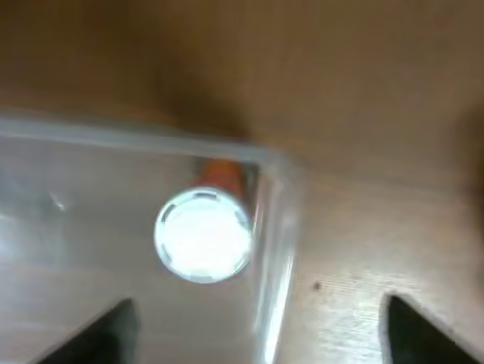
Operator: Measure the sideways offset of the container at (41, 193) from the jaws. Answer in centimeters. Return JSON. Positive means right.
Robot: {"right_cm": -15.8}
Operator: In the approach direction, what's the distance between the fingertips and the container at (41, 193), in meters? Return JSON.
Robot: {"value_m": 0.163}
